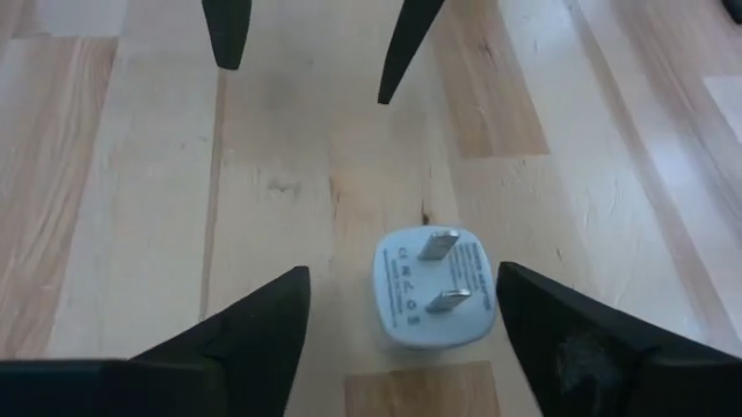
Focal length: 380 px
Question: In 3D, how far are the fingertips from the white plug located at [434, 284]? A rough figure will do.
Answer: 2 centimeters

